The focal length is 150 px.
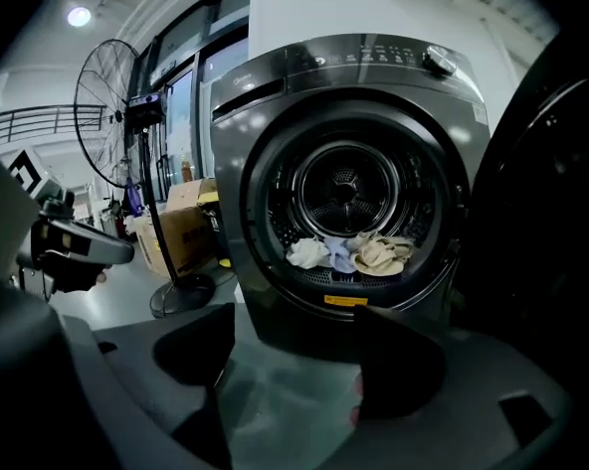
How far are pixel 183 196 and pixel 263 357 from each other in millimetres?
1329

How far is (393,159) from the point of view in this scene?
532 mm

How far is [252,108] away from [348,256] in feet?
1.261

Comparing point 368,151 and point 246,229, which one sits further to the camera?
point 368,151

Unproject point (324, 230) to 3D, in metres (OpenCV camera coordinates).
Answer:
(0.156, -0.026, 0.761)

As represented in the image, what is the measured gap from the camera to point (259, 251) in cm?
35.5

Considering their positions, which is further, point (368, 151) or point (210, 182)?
point (210, 182)

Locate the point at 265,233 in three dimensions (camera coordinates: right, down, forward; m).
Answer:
(-0.066, -0.005, 0.333)

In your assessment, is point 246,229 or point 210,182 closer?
point 246,229

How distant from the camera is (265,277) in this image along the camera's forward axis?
0.363m

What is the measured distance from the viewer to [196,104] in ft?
4.138

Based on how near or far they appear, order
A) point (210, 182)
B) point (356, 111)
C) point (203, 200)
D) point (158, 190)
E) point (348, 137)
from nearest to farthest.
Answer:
point (356, 111)
point (348, 137)
point (203, 200)
point (210, 182)
point (158, 190)

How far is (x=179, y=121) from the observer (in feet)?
4.709

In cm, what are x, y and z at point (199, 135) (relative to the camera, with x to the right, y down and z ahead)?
(-114.5, -120.0, 143.0)

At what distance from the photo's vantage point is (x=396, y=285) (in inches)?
11.16

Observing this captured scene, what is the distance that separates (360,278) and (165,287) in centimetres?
107.3

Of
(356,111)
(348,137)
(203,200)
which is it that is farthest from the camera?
(203,200)

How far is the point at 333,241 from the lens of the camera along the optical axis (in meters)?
0.373

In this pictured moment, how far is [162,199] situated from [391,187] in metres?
2.837

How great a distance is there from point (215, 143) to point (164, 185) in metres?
2.404

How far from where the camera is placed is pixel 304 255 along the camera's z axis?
1.159ft

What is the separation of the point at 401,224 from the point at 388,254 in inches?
16.94

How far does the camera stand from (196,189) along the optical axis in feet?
3.508
